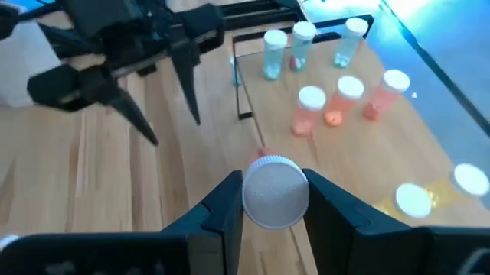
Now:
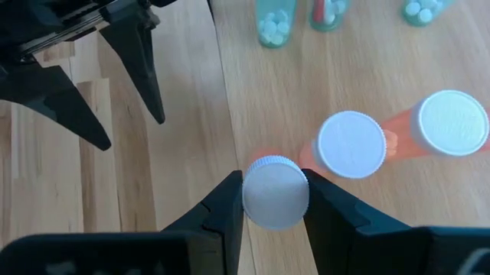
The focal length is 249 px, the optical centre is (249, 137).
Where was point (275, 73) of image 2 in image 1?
[274, 91]
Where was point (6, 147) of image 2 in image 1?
[74, 170]
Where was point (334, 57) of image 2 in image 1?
[303, 84]
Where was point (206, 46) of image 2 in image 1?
[221, 99]
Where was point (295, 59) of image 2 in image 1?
[283, 85]
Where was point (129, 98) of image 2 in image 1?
[168, 133]
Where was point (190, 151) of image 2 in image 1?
[213, 165]
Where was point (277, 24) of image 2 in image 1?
[273, 69]
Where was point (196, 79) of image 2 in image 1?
[215, 119]
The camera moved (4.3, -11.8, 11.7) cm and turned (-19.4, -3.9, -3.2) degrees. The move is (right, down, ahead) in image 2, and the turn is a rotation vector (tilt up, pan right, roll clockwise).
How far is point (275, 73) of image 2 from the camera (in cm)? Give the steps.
Match in image 1: (274, 91)
Lens distortion: small
Without the rotation = (274, 91) rotated by (19.4, 3.9, 3.2) degrees = (301, -5)
Disparity in y = -5 - 73 = -78 px
Pixels from centre = -5 - 137 = -142 px
Depth = (focal length * move down - pixels from centre * move ahead) / disparity = (249 * (-11.8) - (-142) * 11.7) / (-78) = (-2938.2 - (-1661.4)) / (-78) = -1276.8 / (-78) = 16.4 cm
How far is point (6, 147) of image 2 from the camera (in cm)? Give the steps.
Match in image 1: (74, 170)
Lens distortion: small
Without the rotation = (74, 170) rotated by (19.4, 3.9, 3.2) degrees = (96, 76)
Disparity in x = 96 - 6 = 90 px
Pixels from centre = 96 - 249 = -153 px
Depth = (focal length * move right - pixels from centre * move ahead) / disparity = (249 * 4.3 - (-153) * 11.7) / 90 = (1070.7 - (-1790.1)) / 90 = 2860.8 / 90 = 31.8 cm
